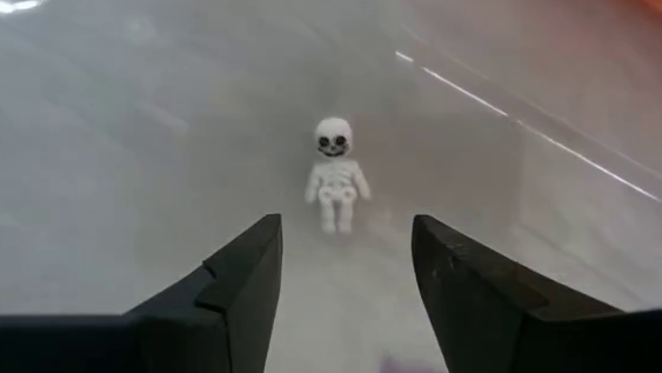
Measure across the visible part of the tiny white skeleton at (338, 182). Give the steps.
Real size ≈ 3.7 cm
Edges: (338, 118), (338, 230)
Size in pixels = 230 - 118 = 112 px
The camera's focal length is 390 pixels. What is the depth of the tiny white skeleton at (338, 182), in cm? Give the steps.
Depth = focal length * real size / size in pixels = 390 * 3.7 / 112 = 12.9 cm
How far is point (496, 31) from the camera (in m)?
0.113
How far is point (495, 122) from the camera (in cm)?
12.0
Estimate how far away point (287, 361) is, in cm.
14.4
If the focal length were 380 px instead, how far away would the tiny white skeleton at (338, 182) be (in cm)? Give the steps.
Depth = focal length * real size / size in pixels = 380 * 3.7 / 112 = 12.6 cm
